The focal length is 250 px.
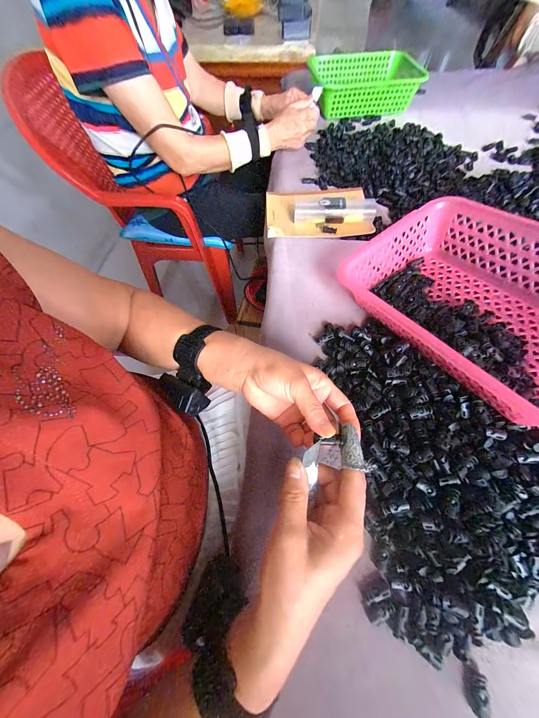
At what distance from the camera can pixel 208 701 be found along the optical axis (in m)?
0.178

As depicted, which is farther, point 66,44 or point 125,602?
point 66,44

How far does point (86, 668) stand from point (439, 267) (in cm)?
56.3

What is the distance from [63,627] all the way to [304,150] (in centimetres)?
85.9

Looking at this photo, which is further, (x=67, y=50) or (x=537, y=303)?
(x=67, y=50)

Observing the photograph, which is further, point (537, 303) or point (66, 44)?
point (66, 44)

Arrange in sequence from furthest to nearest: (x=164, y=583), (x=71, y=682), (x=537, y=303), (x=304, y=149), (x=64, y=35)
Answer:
(x=304, y=149) → (x=64, y=35) → (x=537, y=303) → (x=164, y=583) → (x=71, y=682)

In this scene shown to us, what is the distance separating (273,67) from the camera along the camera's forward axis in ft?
3.789

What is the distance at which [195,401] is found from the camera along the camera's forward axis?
0.281 metres

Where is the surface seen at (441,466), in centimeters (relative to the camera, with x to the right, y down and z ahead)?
(18.4, 11.4, 26.3)

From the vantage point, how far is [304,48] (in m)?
1.105

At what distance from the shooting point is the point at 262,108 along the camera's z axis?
0.679 meters

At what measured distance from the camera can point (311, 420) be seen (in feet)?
0.742

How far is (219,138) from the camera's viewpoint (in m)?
0.534

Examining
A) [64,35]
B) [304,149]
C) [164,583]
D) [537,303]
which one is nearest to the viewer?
[164,583]

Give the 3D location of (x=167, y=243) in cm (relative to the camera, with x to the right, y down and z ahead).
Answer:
(-31.8, -36.1, 76.8)

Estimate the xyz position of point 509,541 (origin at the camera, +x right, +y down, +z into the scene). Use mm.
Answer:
(231, 176, 237)

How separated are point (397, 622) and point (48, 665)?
0.889 ft

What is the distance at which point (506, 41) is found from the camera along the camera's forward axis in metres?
0.821

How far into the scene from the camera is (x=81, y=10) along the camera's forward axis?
15.88 inches

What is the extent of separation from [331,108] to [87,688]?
1.046 metres

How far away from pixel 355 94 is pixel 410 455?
89.3 cm

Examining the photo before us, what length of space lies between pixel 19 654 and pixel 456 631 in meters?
0.329
